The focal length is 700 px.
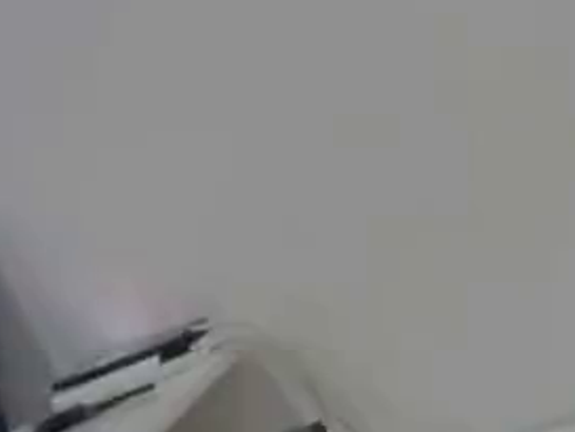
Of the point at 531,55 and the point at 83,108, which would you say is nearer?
the point at 531,55

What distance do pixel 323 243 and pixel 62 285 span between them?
0.994 feet

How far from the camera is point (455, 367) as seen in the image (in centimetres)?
70.2

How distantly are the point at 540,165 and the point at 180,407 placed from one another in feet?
1.302

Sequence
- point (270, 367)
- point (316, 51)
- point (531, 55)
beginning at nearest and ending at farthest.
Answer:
point (531, 55) → point (316, 51) → point (270, 367)

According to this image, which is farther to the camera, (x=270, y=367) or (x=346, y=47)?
(x=270, y=367)

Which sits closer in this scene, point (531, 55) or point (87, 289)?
point (531, 55)

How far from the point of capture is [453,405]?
27.87 inches

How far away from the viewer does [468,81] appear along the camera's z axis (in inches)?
25.80

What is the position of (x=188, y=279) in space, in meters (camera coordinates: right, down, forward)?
(-0.101, 0.069, 0.781)

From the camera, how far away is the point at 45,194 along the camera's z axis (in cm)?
81.7

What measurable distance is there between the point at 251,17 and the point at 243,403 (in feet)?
1.336

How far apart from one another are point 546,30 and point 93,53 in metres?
0.456

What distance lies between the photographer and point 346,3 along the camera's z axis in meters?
0.682

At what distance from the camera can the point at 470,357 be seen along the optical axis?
0.695 metres

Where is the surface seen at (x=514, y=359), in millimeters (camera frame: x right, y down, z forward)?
(234, 147, 680)

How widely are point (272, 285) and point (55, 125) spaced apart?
28.3 cm

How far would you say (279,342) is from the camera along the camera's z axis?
759 millimetres

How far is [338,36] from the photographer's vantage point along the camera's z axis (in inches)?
27.17

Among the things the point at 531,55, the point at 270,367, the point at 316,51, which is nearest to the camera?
the point at 531,55

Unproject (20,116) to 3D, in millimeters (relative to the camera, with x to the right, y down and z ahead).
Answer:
(-273, -102, 812)

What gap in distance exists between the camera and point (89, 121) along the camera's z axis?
30.98 inches

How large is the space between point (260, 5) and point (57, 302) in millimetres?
397
